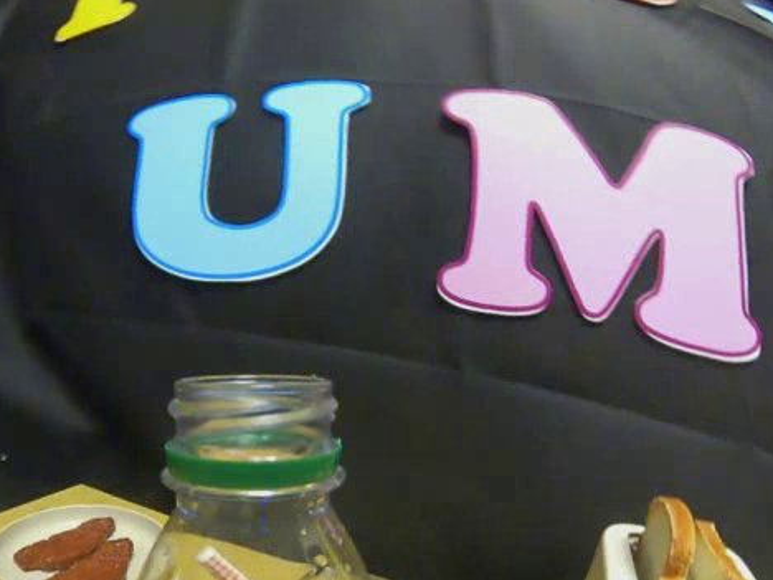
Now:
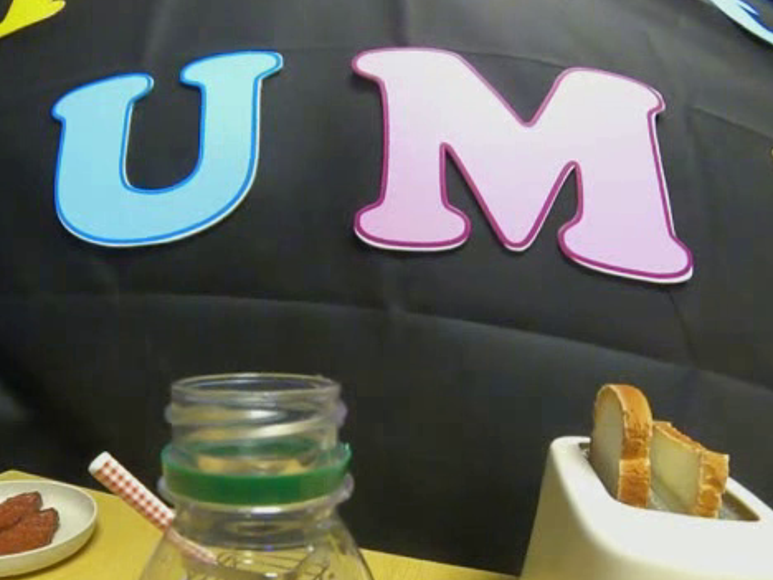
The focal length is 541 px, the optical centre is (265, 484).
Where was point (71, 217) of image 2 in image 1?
[151, 244]
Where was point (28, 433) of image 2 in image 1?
[97, 445]
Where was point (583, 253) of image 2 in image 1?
[658, 327]
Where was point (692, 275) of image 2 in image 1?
[759, 354]
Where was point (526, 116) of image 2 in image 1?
[615, 176]
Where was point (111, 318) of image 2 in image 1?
[189, 349]
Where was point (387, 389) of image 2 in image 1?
[450, 445]
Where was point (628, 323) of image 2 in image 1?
[692, 398]
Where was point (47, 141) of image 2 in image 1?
[124, 159]
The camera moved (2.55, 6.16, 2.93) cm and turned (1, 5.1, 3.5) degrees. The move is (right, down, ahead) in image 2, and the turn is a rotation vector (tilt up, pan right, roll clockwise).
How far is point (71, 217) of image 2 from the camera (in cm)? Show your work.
In image 1: (151, 244)
Lens distortion: too large to triangulate
Depth ≈ 60.7 cm
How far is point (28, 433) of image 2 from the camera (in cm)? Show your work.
In image 1: (97, 445)
Lens distortion: too large to triangulate
Depth ≈ 78.5 cm
